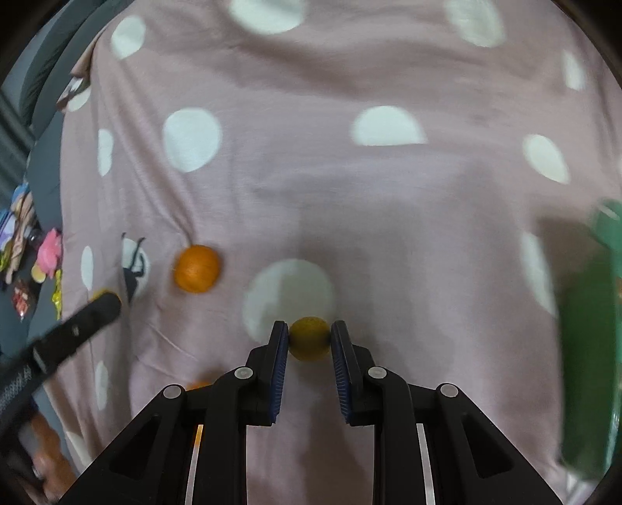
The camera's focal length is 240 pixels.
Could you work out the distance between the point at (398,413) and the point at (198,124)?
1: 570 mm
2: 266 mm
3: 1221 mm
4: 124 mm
2
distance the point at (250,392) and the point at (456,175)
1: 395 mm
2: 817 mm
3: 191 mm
3
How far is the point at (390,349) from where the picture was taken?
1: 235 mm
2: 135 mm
2
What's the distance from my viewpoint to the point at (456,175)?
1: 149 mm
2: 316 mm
1
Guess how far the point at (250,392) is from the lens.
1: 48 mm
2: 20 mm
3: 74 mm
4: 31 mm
3
